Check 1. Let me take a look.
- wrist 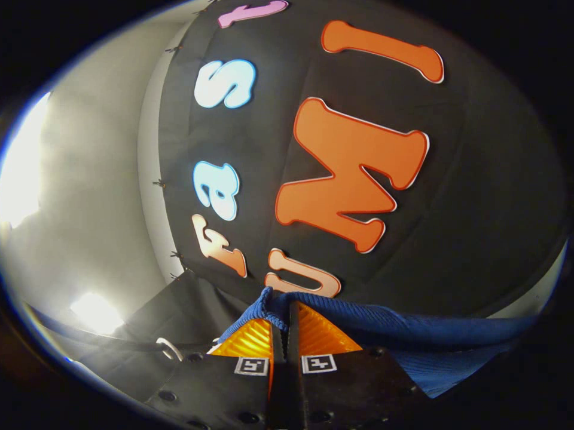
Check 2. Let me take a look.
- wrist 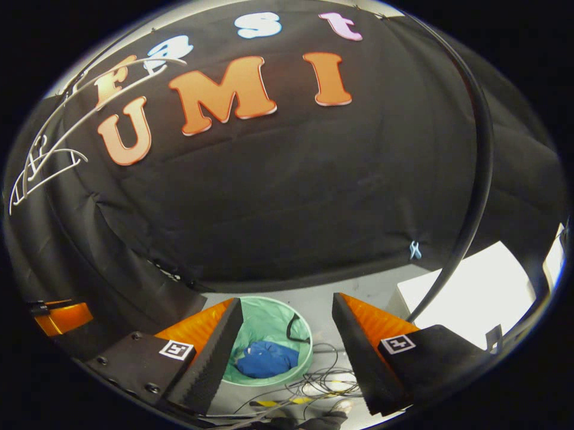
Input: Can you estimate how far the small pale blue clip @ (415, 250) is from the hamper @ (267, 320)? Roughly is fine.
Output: About 867 mm.
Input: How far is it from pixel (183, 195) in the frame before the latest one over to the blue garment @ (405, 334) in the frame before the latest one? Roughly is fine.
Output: About 931 mm.
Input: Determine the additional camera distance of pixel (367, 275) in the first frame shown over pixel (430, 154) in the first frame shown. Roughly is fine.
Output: About 244 mm.
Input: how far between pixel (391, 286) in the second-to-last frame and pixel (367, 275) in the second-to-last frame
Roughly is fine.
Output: About 106 mm.
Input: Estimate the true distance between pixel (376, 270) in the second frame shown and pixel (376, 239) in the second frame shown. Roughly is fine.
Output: About 249 mm.
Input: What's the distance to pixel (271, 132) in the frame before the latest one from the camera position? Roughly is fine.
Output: About 465 mm.
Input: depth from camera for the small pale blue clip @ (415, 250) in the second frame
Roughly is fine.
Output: About 880 mm.
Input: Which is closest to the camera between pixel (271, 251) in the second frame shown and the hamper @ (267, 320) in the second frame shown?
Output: The hamper @ (267, 320) in the second frame shown.
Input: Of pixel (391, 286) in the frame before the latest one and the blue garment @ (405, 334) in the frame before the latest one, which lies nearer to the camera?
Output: The blue garment @ (405, 334) in the frame before the latest one.
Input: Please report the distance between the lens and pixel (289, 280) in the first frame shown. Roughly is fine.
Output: About 715 mm.
